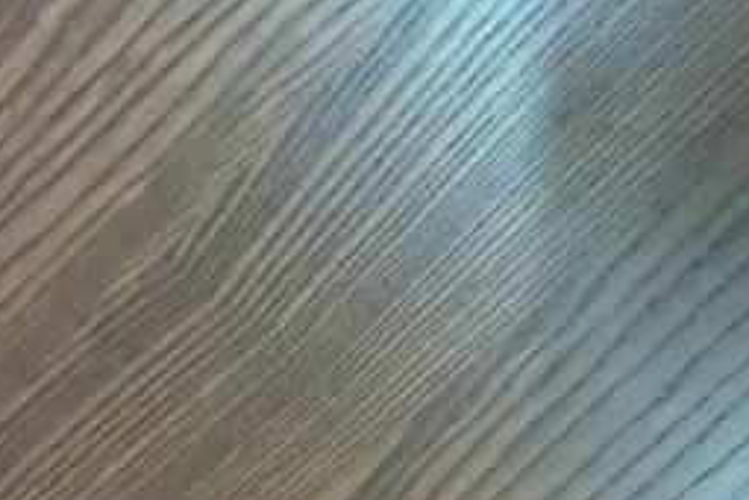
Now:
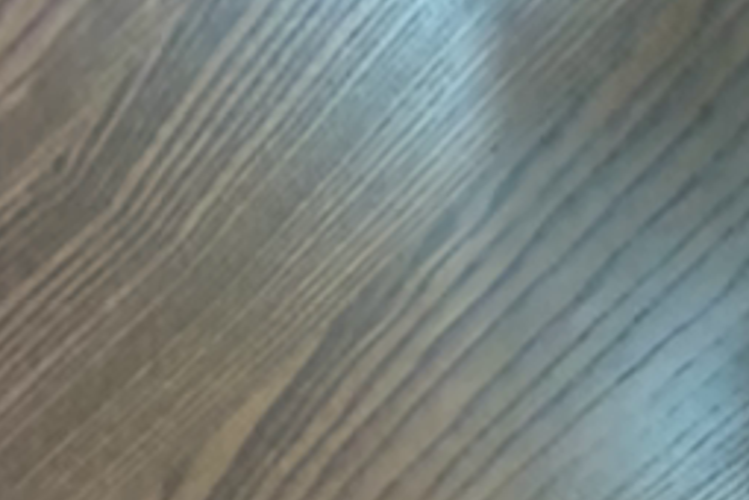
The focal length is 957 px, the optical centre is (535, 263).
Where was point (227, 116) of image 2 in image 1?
[329, 216]
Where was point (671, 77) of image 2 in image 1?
out of view
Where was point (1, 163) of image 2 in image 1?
[115, 253]
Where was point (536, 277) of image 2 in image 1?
[617, 378]
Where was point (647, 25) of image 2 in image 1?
[733, 141]
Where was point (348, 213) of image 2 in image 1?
[438, 310]
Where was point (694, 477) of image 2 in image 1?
out of view
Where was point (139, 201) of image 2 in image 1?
[241, 293]
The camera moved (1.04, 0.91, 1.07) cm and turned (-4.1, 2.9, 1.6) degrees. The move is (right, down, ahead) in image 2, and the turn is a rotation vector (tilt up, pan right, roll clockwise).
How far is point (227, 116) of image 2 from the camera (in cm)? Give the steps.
In image 1: (329, 216)
Lens distortion: small
With the camera's turn undone = (329, 216) rotated by (4.1, -2.9, -1.6) degrees = (274, 153)
Disparity in x = 274 − 227 = 47 px
Pixels from centre = 274 − 535 = -261 px
Depth = (focal length × move right − pixels from centre × move ahead) ÷ disparity = (957 × 1.04 − (-261) × 1.07) ÷ 47 = (995.28 − (-279.27)) ÷ 47 = 1274.55 ÷ 47 = 27.1 cm
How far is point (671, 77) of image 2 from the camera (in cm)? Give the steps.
In image 1: out of view, so can't triangulate
Estimated depth ≈ 25.7 cm
